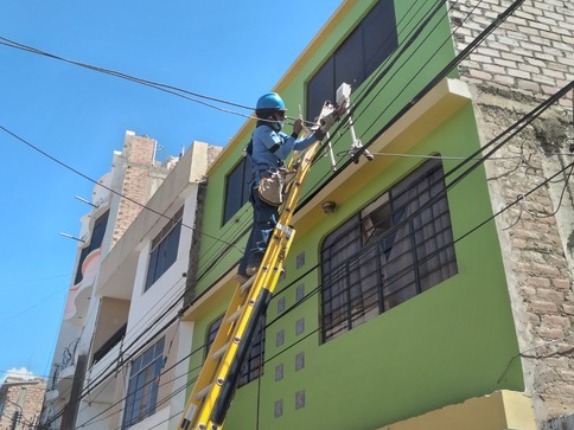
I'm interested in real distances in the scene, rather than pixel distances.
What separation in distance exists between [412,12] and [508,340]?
4.74 metres

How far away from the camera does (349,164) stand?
817 cm

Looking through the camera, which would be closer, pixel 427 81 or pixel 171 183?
pixel 427 81

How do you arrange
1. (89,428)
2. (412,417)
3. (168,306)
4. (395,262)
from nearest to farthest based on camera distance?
(412,417)
(395,262)
(168,306)
(89,428)

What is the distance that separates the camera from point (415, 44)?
8.24 metres

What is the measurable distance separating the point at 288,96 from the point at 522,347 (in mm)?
7309

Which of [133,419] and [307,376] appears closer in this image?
[307,376]

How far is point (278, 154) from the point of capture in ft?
25.6

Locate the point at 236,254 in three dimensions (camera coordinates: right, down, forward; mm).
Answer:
(-912, 707, 11719)

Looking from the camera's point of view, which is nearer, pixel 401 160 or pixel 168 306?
pixel 401 160

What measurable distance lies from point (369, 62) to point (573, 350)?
516cm

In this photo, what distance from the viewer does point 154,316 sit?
14793 mm

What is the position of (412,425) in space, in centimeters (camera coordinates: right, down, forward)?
(113, 191, 592)

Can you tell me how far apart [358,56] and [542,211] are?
14.2 ft

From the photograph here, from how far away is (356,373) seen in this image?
23.8 ft

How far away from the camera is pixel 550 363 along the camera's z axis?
5464mm

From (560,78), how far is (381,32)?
8.45 feet

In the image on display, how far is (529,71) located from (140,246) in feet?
39.7

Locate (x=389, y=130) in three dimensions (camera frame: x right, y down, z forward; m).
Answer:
(1.19, -0.98, 7.59)

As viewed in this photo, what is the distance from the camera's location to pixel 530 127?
7123mm

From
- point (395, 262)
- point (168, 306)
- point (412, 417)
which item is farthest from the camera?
point (168, 306)

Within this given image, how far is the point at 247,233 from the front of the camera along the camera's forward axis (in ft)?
37.9

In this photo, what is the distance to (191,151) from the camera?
50.1 feet
